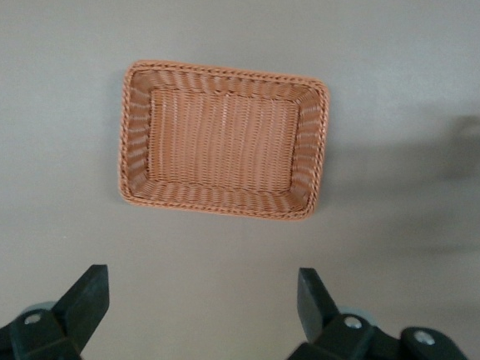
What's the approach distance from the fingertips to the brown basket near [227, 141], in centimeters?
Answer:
44.4 cm or so.
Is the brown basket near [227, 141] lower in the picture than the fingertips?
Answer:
No.
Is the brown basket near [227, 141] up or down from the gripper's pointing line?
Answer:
Move up.
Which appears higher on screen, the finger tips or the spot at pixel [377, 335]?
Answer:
In the shot, the finger tips appear higher than the spot at pixel [377, 335].
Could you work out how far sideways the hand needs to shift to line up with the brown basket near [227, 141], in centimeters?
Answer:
About 1.6 cm right, I think.
